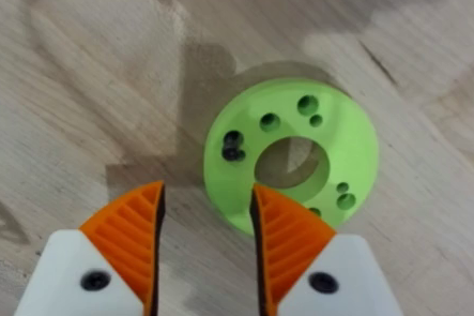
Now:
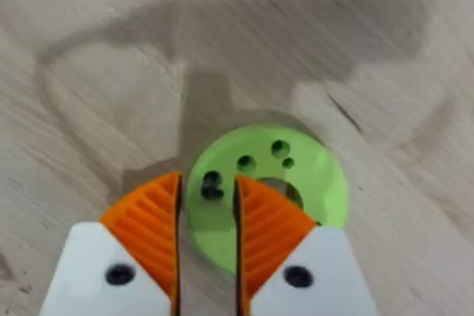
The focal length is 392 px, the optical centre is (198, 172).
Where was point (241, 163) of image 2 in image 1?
[264, 121]
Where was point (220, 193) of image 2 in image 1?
[242, 154]
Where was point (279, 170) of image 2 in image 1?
[306, 129]
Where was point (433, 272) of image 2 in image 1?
[462, 231]
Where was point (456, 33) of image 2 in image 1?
out of view
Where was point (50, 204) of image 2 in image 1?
[62, 167]
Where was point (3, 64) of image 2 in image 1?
[2, 16]
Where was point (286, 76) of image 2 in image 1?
[314, 22]
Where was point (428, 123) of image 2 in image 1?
[470, 73]
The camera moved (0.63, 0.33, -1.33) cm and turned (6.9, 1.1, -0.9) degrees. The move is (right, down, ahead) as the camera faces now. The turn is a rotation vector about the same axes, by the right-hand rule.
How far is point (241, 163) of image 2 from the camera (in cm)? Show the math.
In image 1: (264, 121)
Lens distortion: small
Without the rotation = (264, 121) rotated by (-6.9, -1.1, 0.9) degrees = (256, 170)
Shift in x = 256 - 241 = 15 px
Pixels from centre = 256 - 198 = 58 px
Depth = (focal length × move right - pixels from centre × move ahead) / shift = (392 × 0.63 - 58 × (-1.33)) / 15 = (246.96 - (-77.14)) / 15 = 324.1 / 15 = 21.6 cm
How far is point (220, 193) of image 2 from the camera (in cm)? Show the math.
In image 1: (242, 154)
Lens distortion: small
Without the rotation = (242, 154) rotated by (-6.9, -1.1, 0.9) degrees = (234, 202)
Shift in x = 234 - 220 = 14 px
Pixels from centre = 234 - 198 = 36 px
Depth = (focal length × move right - pixels from centre × move ahead) / shift = (392 × 0.63 - 36 × (-1.33)) / 14 = (246.96 - (-47.88)) / 14 = 294.84 / 14 = 21.1 cm
